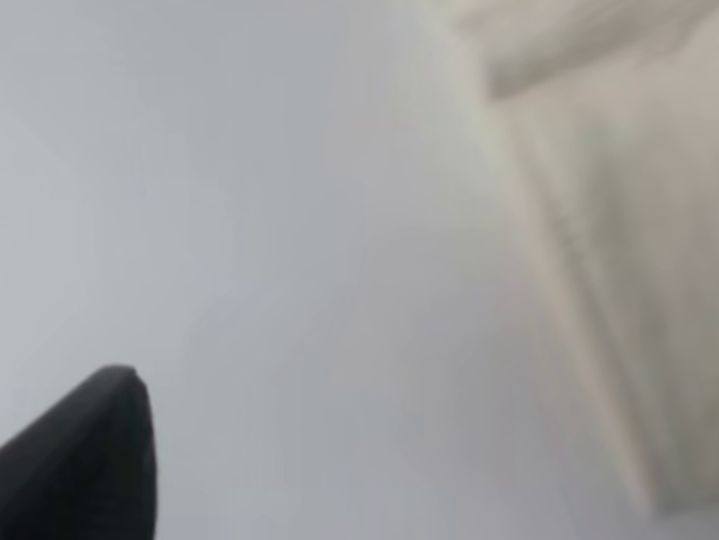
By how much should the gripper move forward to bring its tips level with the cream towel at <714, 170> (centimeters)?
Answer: I'd say 8.5 centimeters.
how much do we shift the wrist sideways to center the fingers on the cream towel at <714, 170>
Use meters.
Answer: Looks like 0.056 meters right.
